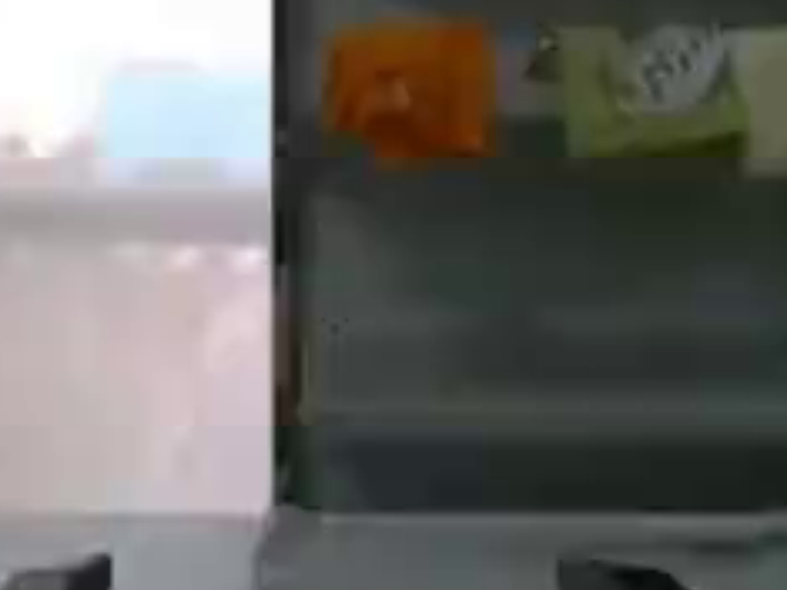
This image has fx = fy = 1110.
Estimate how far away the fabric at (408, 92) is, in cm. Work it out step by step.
Actual size: about 17.9 cm
Opposite edges: (329, 92), (493, 92)
Size in the image = 493 - 329 = 164 px
Distance from the camera = focal length * actual size / size in the image = 1110 * 17.9 / 164 = 121.2 cm
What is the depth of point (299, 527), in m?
0.70
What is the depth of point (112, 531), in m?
0.69
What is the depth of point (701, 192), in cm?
158.3
